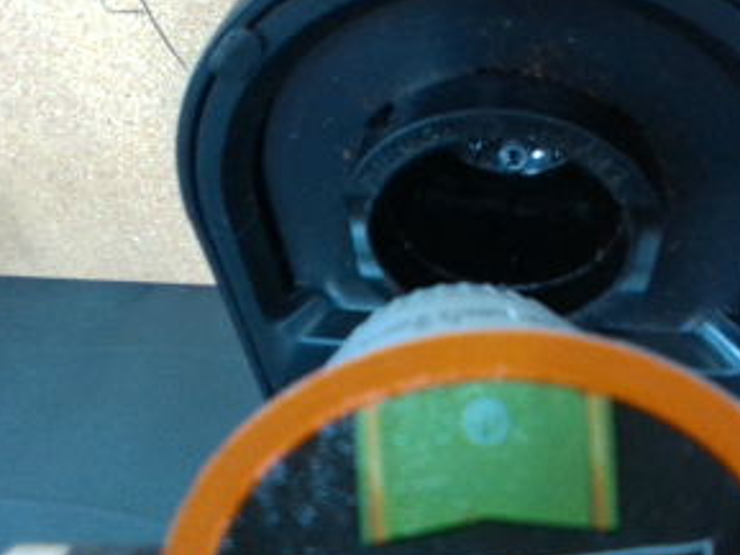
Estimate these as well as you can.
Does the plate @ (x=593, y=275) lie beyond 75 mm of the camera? I don't see any plate in this image.
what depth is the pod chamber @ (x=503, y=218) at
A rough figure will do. 182 mm
